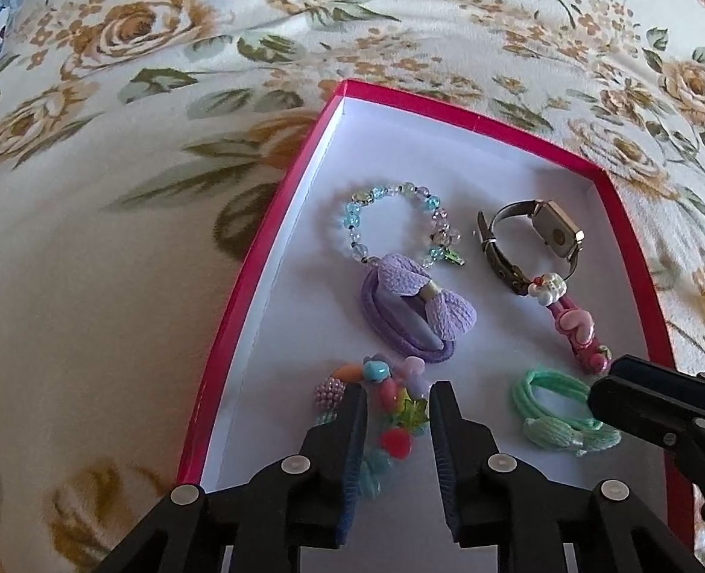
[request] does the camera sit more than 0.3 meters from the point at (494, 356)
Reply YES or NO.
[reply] NO.
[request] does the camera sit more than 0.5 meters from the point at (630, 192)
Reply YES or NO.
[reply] NO.
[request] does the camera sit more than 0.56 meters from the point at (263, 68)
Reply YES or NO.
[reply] NO.
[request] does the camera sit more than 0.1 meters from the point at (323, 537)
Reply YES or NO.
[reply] NO.
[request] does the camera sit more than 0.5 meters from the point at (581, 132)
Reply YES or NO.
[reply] NO.
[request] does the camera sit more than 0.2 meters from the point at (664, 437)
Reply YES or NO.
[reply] NO.
